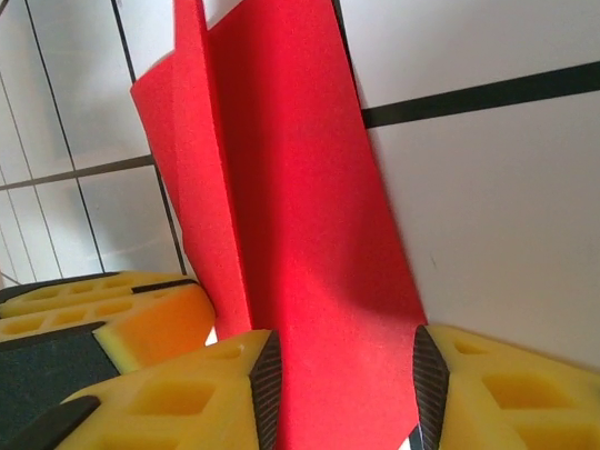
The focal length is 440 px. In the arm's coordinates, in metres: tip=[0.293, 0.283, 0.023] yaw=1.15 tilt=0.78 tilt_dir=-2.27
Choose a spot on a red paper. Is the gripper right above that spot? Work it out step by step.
Red paper: pixel (328, 275)
Spot straight below the gripper: (378, 329)
Error right in the picture: about -0.014 m
Error up in the picture: about 0.010 m
Picture right, in the arm's axes = (cos(yaw), sin(yaw)) = (cos(1.15), sin(1.15)) = (0.408, 0.913)
Picture up, in the arm's axes = (-sin(yaw), cos(yaw)) = (-0.913, 0.408)
Move = error right * picture right + error up * picture up = -0.014 * (0.408, 0.913) + 0.010 * (-0.913, 0.408) = (-0.015, -0.009) m
Target = tip + move = (0.293, 0.283) + (-0.015, -0.009) = (0.278, 0.274) m
Length of the move = sqrt((-0.015)^2 + (-0.009)^2) = 0.017 m
Lined up (within 0.02 m)? 0.017 < 0.02, so yes
